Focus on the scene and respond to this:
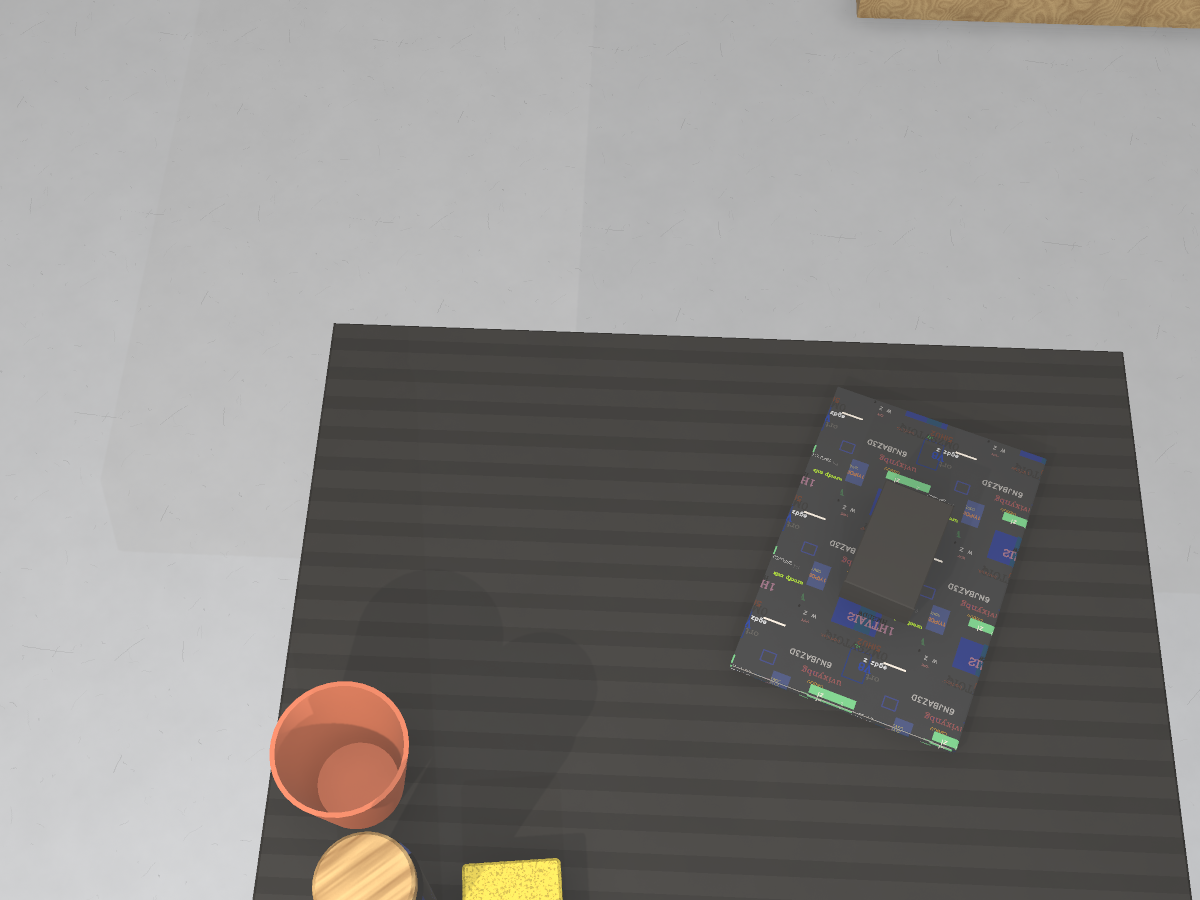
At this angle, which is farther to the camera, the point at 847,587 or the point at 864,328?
the point at 864,328

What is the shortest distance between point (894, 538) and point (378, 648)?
357 millimetres

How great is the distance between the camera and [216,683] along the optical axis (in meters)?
1.743

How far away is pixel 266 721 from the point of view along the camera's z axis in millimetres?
1723

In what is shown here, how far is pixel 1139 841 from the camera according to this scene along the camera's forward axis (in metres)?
0.984

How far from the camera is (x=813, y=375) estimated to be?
1.138m

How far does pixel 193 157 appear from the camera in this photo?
207.4 cm

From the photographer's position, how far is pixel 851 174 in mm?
2059

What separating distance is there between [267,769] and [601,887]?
0.818 metres

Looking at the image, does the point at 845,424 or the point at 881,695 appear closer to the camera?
the point at 881,695

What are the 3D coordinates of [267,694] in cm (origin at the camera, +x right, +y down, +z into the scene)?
(-37.5, 27.6, 173.7)

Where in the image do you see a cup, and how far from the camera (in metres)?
(341, 754), 1.006 metres

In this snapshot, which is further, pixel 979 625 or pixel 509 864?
pixel 979 625

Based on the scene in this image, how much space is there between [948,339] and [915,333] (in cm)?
4.2

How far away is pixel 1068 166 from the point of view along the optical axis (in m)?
2.064

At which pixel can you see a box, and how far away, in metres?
(896, 552), 1.033 metres

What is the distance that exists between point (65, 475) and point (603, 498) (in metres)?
1.005

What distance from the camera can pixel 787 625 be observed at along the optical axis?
1040mm

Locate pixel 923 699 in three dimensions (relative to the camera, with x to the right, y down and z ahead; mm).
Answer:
(214, 165, 1017)
